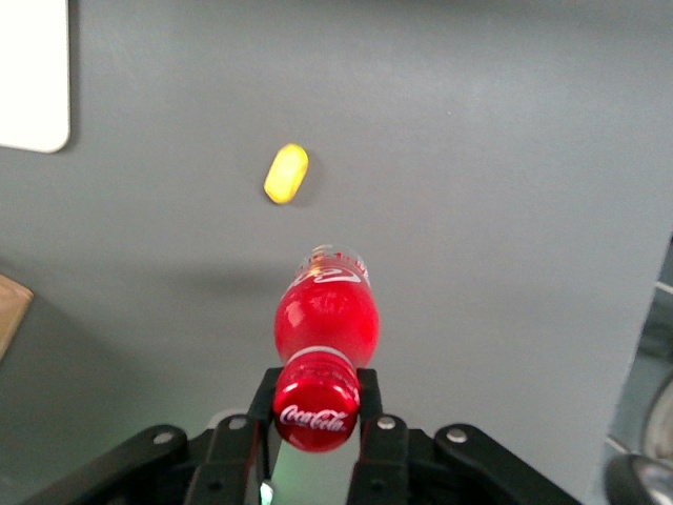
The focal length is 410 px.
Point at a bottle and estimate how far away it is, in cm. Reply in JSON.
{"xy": [326, 330], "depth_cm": 16.6}
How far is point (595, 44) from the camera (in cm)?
55.9
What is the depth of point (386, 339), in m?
0.65
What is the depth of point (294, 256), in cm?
61.7
